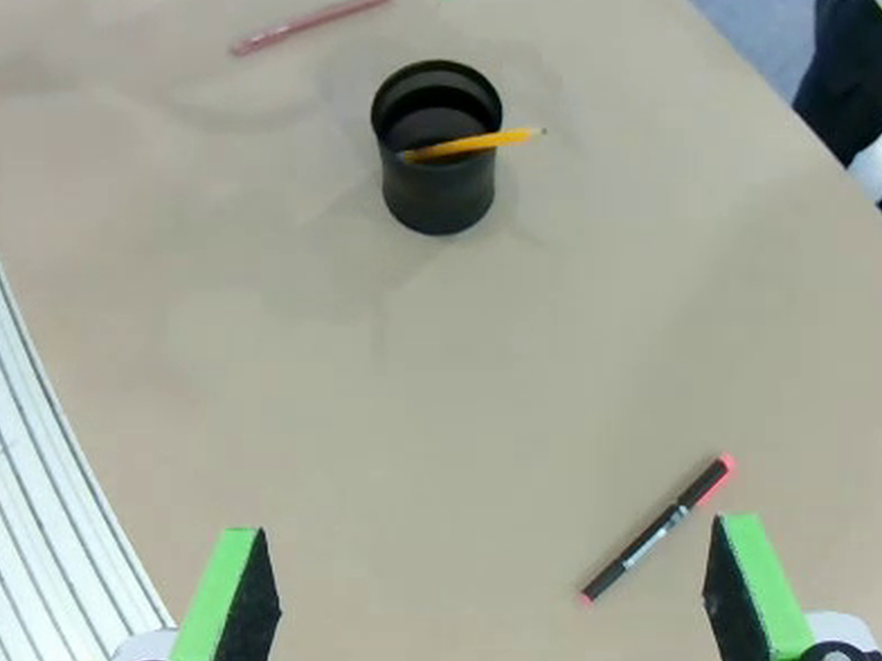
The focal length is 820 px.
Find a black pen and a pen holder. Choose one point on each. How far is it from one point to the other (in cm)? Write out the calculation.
Black pen: at (718, 471), depth: about 52.0 cm
Pen holder: at (428, 100), depth: about 54.2 cm
Gap in the image plane: about 31.5 cm
Depth gap = 54.2 - 52.0 = 2.2 cm
Straight-line distance = sqrt(gap in the image plane^2 + depth gap^2) = sqrt(31.5^2 + 2.2^2) = 31.6 cm
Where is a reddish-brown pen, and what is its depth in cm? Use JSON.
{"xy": [268, 37], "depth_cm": 63.6}
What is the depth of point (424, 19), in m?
0.650
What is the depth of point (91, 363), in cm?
54.2
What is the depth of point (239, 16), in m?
0.647
